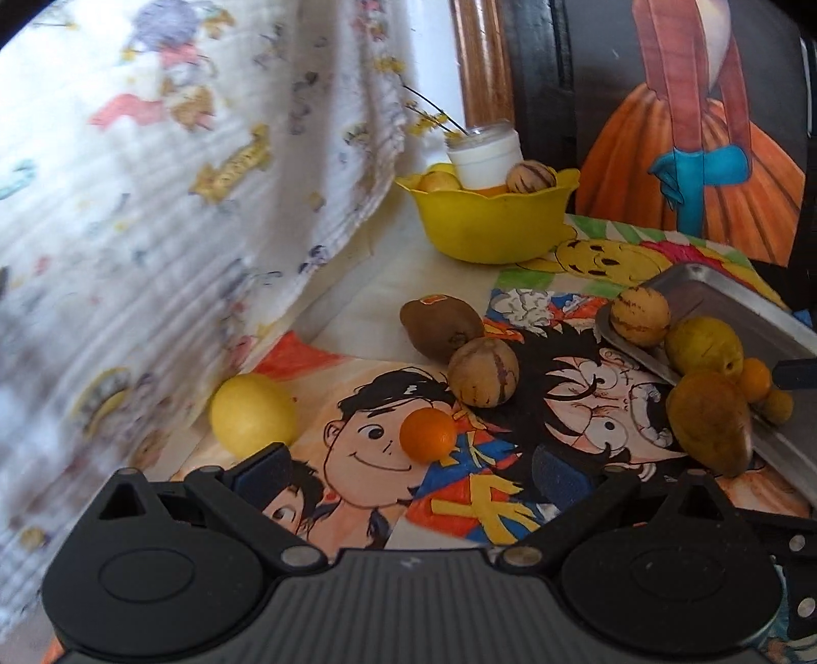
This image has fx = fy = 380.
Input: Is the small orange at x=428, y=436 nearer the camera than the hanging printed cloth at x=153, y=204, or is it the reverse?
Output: the hanging printed cloth
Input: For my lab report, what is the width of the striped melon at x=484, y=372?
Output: 4.8cm
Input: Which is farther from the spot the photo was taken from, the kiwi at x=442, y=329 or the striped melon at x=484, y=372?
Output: the kiwi
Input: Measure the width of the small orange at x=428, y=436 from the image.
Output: 3.3cm
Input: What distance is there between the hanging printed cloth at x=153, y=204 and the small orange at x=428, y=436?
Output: 18.8cm
